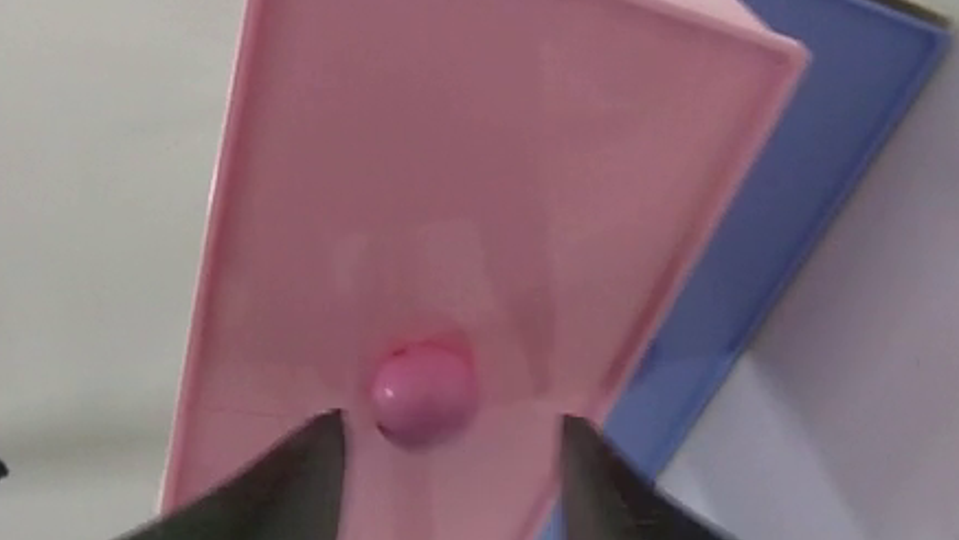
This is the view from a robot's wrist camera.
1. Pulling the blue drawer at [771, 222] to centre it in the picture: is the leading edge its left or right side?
Left
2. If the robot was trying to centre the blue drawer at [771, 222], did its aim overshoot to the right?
No
